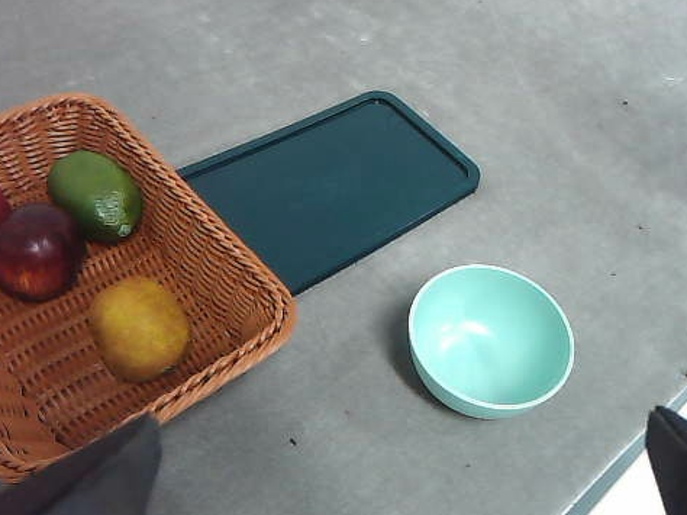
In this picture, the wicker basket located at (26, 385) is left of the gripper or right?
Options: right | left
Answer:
left
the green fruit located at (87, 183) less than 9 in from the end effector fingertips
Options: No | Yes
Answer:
No
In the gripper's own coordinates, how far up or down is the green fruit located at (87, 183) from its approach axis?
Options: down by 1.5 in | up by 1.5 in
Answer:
down by 1.5 in
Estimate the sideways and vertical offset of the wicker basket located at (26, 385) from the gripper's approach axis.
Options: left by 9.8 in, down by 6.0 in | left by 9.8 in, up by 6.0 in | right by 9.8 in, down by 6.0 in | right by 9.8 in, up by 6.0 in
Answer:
left by 9.8 in, down by 6.0 in
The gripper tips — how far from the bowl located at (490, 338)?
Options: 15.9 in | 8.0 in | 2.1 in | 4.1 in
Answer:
15.9 in
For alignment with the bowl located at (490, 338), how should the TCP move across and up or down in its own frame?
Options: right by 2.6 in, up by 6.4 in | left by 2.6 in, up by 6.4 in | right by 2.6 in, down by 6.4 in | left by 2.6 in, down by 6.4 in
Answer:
right by 2.6 in, down by 6.4 in
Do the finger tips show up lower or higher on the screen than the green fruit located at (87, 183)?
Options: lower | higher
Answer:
lower
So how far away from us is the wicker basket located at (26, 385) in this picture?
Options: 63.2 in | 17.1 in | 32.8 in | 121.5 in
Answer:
17.1 in
